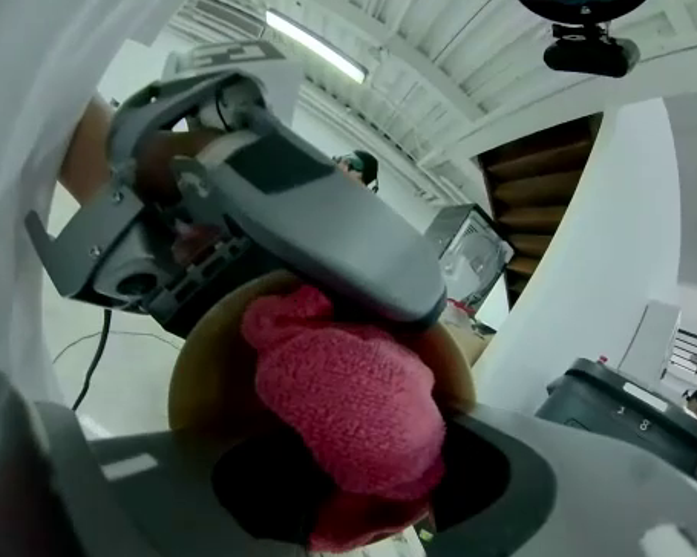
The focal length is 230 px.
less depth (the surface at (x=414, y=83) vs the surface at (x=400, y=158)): surface at (x=414, y=83)
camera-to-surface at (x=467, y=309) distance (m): 1.2
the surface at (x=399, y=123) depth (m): 2.5
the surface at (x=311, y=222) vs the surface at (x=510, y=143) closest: surface at (x=311, y=222)
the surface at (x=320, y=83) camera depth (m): 2.7
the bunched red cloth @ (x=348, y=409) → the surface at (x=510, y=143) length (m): 2.5
